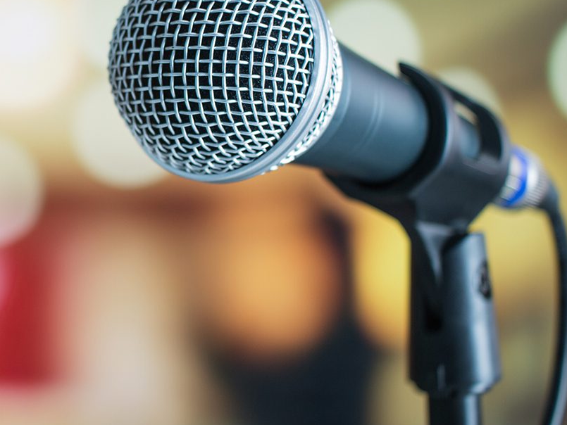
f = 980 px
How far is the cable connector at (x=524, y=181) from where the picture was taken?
12.5 inches
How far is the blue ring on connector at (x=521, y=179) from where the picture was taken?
12.4 inches
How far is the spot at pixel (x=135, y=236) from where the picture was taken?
16.7 inches
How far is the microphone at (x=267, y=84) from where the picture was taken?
9.2 inches
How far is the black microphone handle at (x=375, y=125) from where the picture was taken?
10.5 inches
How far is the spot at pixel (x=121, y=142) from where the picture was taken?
16.7 inches
